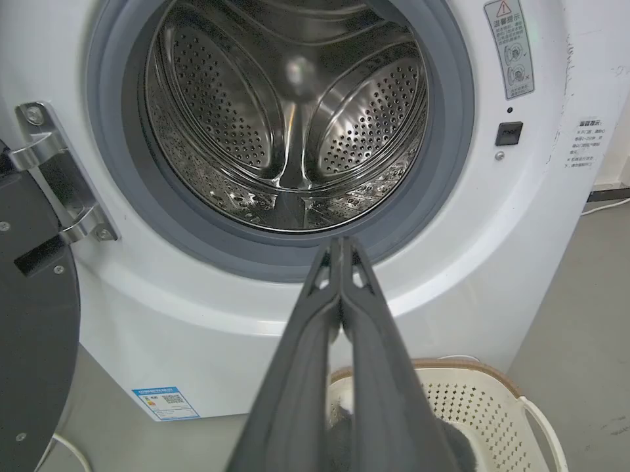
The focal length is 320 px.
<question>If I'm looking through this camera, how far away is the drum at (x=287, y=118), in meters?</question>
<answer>0.638 meters</answer>
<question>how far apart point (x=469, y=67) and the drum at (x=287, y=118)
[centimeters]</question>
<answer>44.2 centimeters</answer>
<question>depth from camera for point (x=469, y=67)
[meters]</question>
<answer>0.247 meters</answer>
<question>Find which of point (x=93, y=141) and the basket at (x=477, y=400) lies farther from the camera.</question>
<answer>the basket at (x=477, y=400)</answer>
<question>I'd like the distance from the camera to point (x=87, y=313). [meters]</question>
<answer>0.396 meters</answer>
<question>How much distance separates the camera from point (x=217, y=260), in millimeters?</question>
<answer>374 millimeters</answer>
